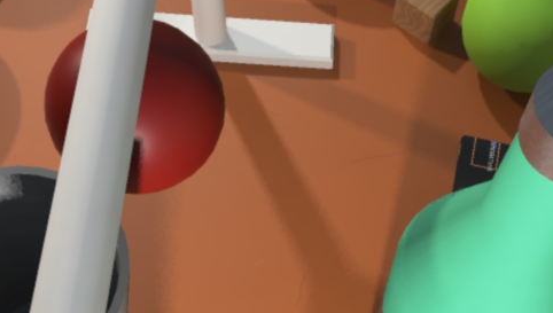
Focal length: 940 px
The cube @ (426, 6) — depth?
[A] 27.8 cm
[B] 60.4 cm
Answer: B
Please tell me the depth of the surface at (322, 47) as seen from the camera.
[A] 60.9 cm
[B] 13.5 cm
[C] 28.7 cm
Answer: A
How far off is the surface at (125, 171) from whoever took this picture?
[A] 17.2 cm
[B] 28.7 cm
Answer: B
How far away does the bottle @ (498, 275) sit from the point where this was shot?
[A] 131.4 cm
[B] 79.9 cm
[C] 29.5 cm
[D] 48.6 cm
Answer: C
Distance, the surface at (125, 171) to the cube @ (426, 6)?
[A] 75.8 cm
[B] 332.8 cm
[C] 158.8 cm
[D] 36.2 cm
Answer: D
